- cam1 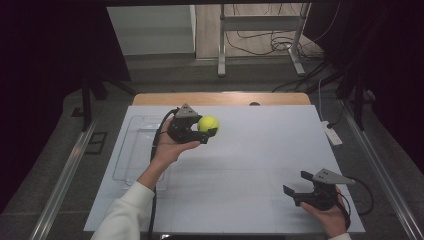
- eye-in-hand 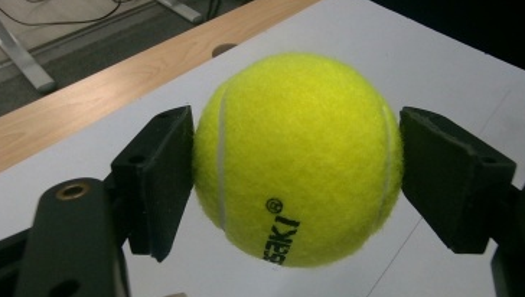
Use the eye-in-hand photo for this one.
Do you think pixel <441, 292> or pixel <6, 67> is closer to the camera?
That's pixel <441, 292>.
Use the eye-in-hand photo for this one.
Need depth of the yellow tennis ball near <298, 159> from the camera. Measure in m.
About 0.083 m.
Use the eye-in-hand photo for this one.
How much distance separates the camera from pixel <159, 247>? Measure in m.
The depth is 0.083 m.
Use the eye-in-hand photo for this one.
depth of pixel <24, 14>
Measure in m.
Pixel <24, 14> sits about 1.649 m away.
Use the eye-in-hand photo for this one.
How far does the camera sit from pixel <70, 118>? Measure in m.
It's roughly 0.360 m from the lens.
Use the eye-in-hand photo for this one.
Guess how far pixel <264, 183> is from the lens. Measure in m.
Its depth is about 0.087 m.
